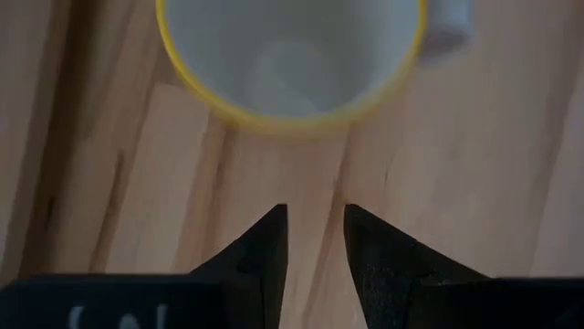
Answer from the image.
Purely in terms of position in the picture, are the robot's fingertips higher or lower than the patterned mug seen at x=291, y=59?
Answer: Lower
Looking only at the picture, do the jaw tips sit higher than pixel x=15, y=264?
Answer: Yes
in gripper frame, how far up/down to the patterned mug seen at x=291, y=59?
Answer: Up by 2.2in
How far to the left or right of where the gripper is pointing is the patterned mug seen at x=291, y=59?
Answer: Left by 0.5in
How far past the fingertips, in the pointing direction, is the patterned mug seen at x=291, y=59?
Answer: 4.5in
